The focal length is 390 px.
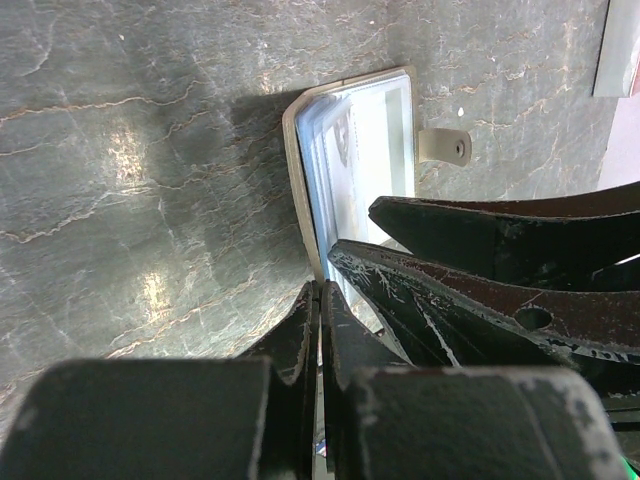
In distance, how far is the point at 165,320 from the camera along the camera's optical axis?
0.17m

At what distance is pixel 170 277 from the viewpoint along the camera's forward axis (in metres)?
0.17

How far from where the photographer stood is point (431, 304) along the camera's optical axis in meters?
0.13

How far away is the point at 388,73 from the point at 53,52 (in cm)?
16.2

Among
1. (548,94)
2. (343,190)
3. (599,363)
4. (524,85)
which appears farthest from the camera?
(548,94)

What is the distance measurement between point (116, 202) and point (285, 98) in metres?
0.09

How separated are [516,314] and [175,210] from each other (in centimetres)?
12.9

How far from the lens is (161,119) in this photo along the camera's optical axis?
5.74 inches

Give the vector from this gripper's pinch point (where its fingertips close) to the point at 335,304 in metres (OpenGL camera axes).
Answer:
(0.005, 0.000, 0.030)

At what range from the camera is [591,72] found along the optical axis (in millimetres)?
467

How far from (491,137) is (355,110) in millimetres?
181

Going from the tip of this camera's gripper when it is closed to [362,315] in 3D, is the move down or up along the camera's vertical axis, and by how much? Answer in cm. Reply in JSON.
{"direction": "down", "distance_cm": 3.1}

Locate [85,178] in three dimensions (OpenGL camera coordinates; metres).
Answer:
(-0.083, 0.022, -0.134)

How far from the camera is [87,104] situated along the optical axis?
0.421 feet

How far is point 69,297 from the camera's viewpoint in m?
0.14

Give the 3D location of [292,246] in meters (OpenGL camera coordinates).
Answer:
(-0.018, -0.003, -0.208)

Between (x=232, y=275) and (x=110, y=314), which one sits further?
(x=232, y=275)

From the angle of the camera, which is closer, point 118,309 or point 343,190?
point 118,309

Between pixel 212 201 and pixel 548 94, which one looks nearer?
pixel 212 201

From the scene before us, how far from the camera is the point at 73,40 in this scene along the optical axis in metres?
0.12

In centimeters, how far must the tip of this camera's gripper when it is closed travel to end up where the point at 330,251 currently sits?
1.7

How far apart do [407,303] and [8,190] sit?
0.14 metres

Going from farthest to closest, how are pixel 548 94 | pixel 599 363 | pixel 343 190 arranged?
pixel 548 94 > pixel 343 190 > pixel 599 363

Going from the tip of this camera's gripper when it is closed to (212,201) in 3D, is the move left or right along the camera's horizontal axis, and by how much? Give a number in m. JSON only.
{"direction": "left", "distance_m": 0.047}

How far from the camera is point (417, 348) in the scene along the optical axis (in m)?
0.15

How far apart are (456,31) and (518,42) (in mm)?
100

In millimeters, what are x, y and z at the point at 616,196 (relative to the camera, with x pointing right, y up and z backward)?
(100, 15, -134)
